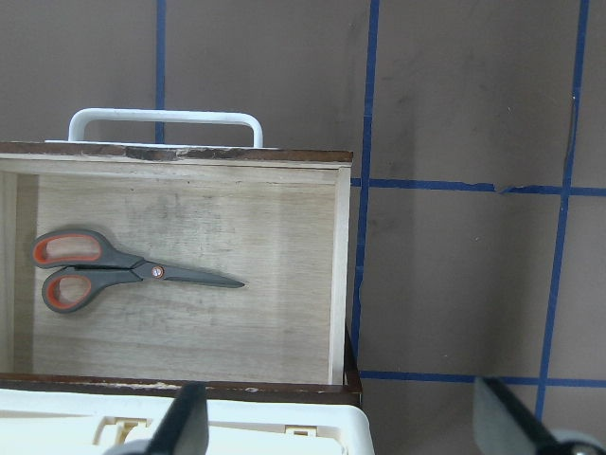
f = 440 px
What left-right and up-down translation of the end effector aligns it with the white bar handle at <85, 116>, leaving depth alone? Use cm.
left by 20.2, then up by 13.4
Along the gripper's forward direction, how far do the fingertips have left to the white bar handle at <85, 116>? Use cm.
23.0
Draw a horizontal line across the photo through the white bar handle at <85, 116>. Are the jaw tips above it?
no
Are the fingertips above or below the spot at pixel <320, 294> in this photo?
below
